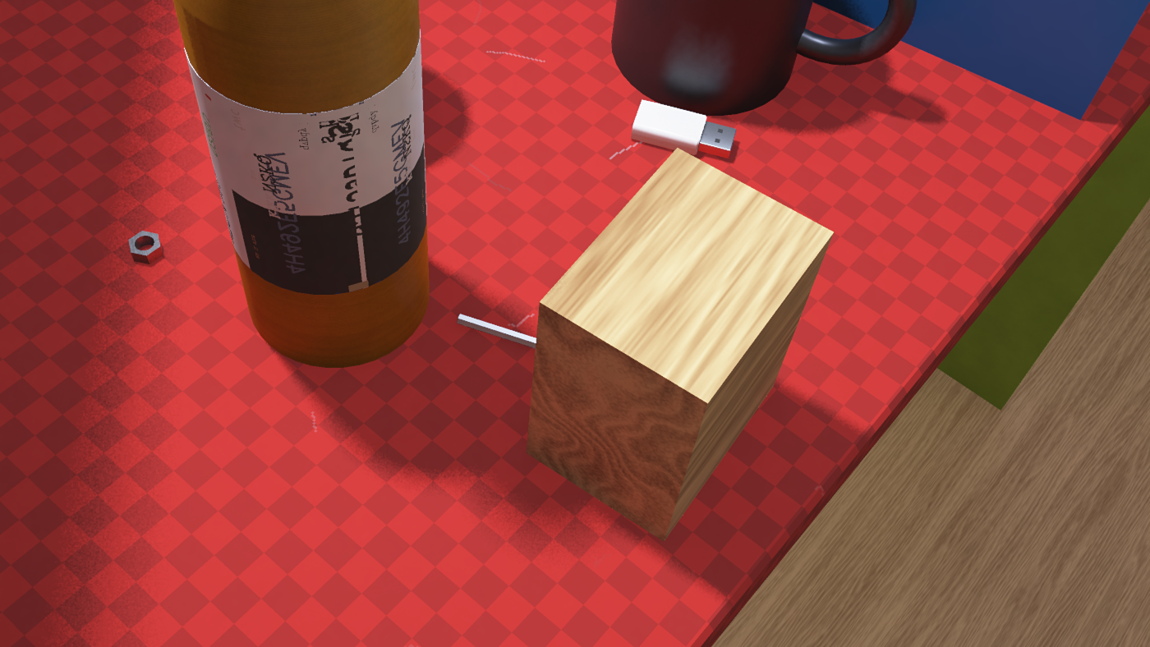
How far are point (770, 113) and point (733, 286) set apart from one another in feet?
0.56

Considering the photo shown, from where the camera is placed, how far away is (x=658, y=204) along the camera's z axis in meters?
0.34

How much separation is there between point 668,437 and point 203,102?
148 mm

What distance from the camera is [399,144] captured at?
328mm

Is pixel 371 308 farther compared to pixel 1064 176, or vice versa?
pixel 1064 176

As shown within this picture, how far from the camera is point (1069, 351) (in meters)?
1.58

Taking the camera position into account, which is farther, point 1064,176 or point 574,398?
point 1064,176

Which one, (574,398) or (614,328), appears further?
(574,398)

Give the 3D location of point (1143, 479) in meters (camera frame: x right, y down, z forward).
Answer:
(0.688, 0.188, 1.482)

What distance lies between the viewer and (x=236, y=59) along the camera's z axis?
28.8 centimetres

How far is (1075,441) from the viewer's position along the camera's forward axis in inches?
59.28

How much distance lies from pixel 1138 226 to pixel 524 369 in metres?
1.55

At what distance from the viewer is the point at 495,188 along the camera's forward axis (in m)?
0.44

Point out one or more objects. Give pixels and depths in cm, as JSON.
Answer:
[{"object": "nut", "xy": [143, 241], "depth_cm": 41.4}]

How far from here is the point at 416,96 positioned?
327mm

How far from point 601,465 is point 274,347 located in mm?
116

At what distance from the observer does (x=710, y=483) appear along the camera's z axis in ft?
1.25

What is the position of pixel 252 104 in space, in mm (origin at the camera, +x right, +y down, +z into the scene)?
(-79, -54, 299)
